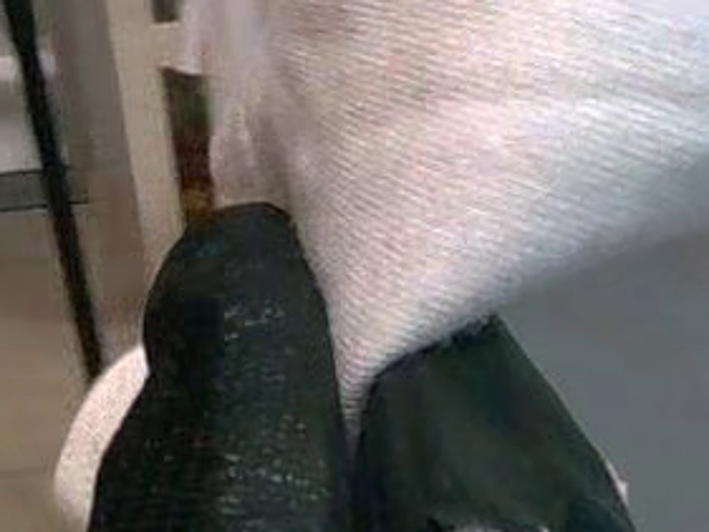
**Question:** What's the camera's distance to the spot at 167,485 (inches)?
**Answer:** Around 2.4 inches.

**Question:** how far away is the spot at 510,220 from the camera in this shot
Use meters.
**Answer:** It's about 0.069 meters away.

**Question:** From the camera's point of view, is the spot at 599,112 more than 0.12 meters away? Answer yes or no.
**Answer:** no

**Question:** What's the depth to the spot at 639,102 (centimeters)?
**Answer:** Maybe 7.1 centimeters.

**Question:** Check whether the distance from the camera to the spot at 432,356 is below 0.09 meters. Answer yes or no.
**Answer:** yes

